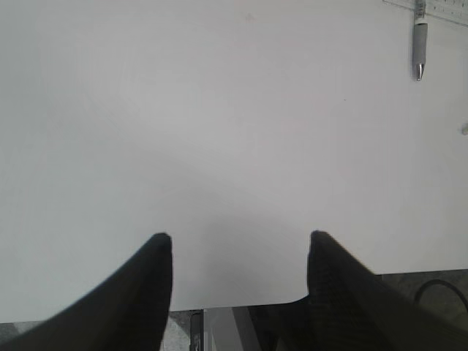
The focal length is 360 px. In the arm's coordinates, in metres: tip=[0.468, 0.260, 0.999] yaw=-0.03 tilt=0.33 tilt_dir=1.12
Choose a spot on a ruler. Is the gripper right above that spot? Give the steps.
Ruler: pixel (449, 11)
Spot straight below the gripper: (205, 179)
Gap right in the picture ≈ 0.248 m
Gap up in the picture ≈ 0.170 m
Picture right, in the arm's axes = (cos(yaw), sin(yaw)) = (cos(-0.03), sin(-0.03)) = (1.000, -0.030)
Picture up, in the arm's axes = (-sin(yaw), cos(yaw)) = (0.030, 1.000)
Move = gap right × picture right + gap up × picture up = 0.248 × (1.000, -0.030) + 0.170 × (0.030, 1.000) = (0.253, 0.163) m
New position = tip + move = (0.468, 0.260) + (0.253, 0.163) = (0.721, 0.423) m
Distance to move = √(0.253² + 0.163²) = 0.301 m
Lined up (within 0.02 m)? 0.301 ≥ 0.02, so no
